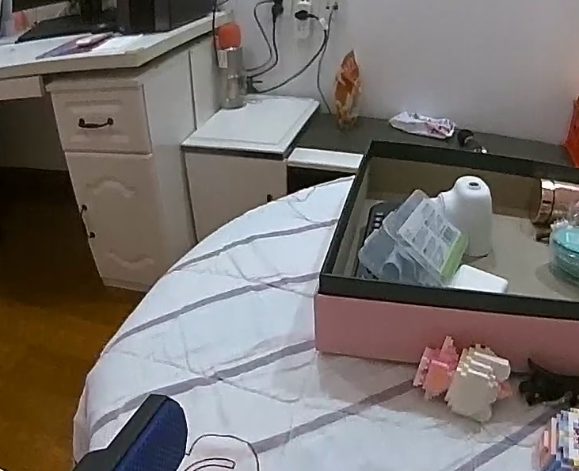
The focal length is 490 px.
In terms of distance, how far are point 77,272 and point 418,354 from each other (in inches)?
59.16

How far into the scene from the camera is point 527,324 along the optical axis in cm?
26.0

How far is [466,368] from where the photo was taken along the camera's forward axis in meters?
0.260

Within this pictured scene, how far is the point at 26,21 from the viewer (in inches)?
63.53

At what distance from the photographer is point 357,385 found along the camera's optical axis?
295 mm

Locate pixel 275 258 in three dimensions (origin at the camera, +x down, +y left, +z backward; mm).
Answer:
(19, 12, -407)

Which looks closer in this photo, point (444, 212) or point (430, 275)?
point (430, 275)

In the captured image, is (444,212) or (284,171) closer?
(444,212)

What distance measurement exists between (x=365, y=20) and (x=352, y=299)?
129.3 centimetres

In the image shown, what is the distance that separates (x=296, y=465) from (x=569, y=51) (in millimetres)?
1447

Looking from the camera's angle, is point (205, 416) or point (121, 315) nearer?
point (205, 416)

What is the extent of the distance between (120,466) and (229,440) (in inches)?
7.69

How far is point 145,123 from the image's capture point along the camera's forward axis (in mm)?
1133

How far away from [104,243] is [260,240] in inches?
43.31

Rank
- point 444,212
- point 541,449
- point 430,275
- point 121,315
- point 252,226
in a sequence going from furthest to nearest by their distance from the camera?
point 121,315 → point 252,226 → point 444,212 → point 430,275 → point 541,449

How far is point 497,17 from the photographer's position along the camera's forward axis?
124.0cm

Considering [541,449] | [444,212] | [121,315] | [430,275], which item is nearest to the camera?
[541,449]

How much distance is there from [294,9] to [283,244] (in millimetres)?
1198

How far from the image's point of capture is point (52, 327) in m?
1.345

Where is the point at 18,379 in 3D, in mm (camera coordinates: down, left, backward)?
(381, 781, -1181)

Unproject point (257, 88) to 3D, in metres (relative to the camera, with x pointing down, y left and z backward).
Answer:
(-0.484, 0.116, -1.572)

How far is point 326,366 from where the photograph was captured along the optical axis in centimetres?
31.0

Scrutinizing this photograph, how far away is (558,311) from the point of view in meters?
0.251
